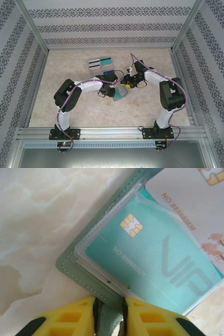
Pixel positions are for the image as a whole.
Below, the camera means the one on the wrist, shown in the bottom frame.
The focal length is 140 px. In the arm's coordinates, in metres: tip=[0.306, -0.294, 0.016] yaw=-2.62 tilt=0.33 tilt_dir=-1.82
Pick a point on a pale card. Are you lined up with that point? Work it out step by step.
Pale card: pixel (185, 199)
Going straight down, the gripper lands at: (110, 303)
Offset right in the picture ≈ 0.036 m
Offset up in the picture ≈ 0.066 m
Picture right, in the arm's axes = (cos(yaw), sin(yaw)) = (cos(-2.62), sin(-2.62)) = (-0.867, -0.498)
Picture up, in the arm's axes = (-sin(yaw), cos(yaw)) = (0.498, -0.867)
Move = offset right * picture right + offset up * picture up = 0.036 * (-0.867, -0.498) + 0.066 * (0.498, -0.867) = (0.002, -0.075) m
Goal = tip + move = (0.306, -0.294) + (0.002, -0.075) = (0.308, -0.369) m
Length of the move = sqrt(0.002^2 + (-0.075)^2) = 0.075 m
Lined up (within 0.02 m)? 0.075 >= 0.02, so no
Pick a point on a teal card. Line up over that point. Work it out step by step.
Teal card: pixel (154, 259)
Going straight down, the gripper lands at: (110, 303)
Offset right in the picture ≈ 0.024 m
Offset up in the picture ≈ 0.034 m
Picture right, in the arm's axes = (cos(yaw), sin(yaw)) = (cos(-2.62), sin(-2.62)) = (-0.867, -0.498)
Picture up, in the arm's axes = (-sin(yaw), cos(yaw)) = (0.498, -0.867)
Move = offset right * picture right + offset up * picture up = 0.024 * (-0.867, -0.498) + 0.034 * (0.498, -0.867) = (-0.004, -0.041) m
Goal = tip + move = (0.306, -0.294) + (-0.004, -0.041) = (0.302, -0.335) m
Length of the move = sqrt((-0.004)^2 + (-0.041)^2) = 0.041 m
Lined up before the move (within 0.02 m)? 0.041 >= 0.02, so no
